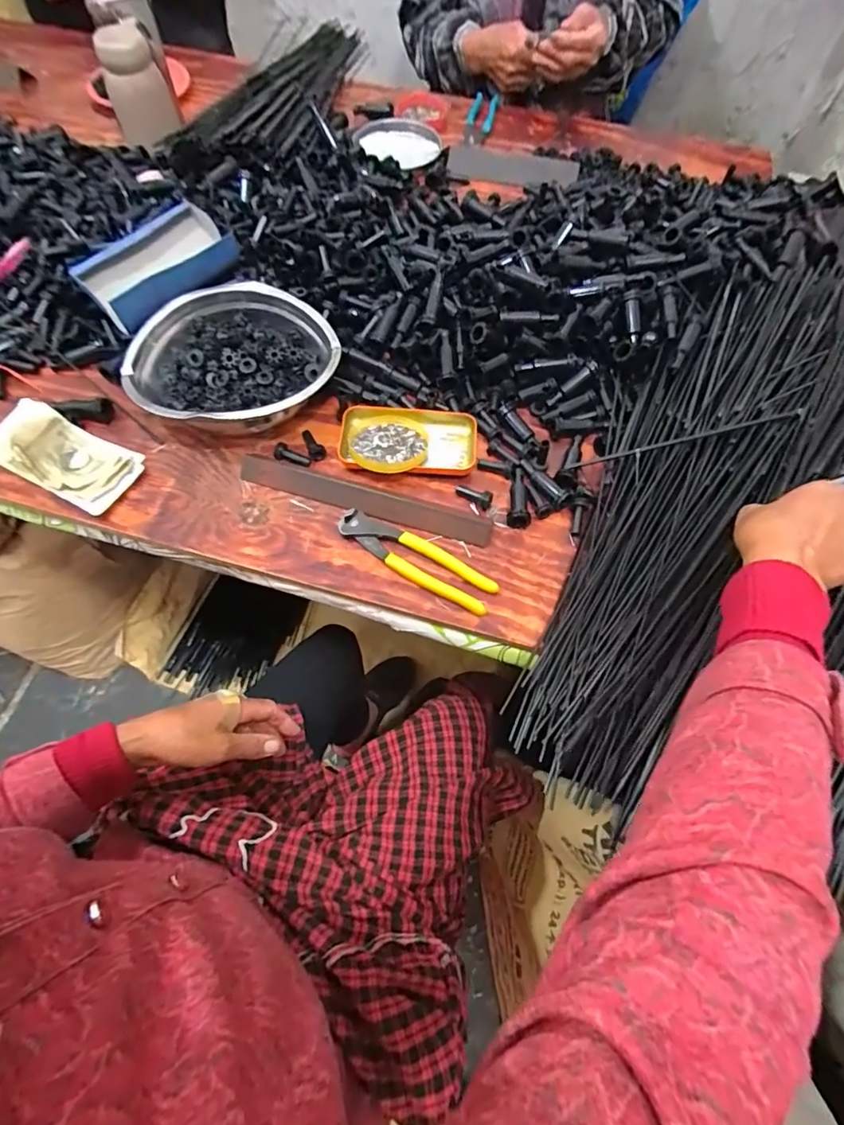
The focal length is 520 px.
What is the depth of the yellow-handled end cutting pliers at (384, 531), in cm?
50.4
